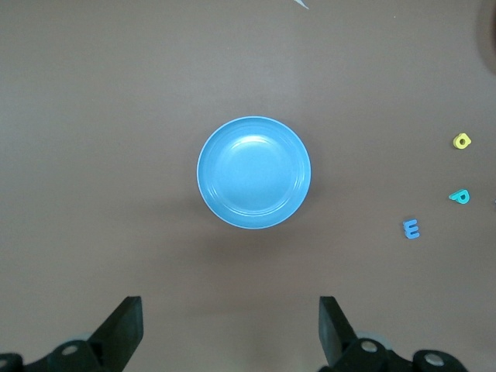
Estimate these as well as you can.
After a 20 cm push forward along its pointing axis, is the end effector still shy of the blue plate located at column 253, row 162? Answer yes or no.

Yes.

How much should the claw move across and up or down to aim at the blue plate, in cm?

1.6 right; 7.7 up

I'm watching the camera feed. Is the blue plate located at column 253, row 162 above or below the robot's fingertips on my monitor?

Above.

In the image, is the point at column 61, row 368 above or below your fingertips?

Below.

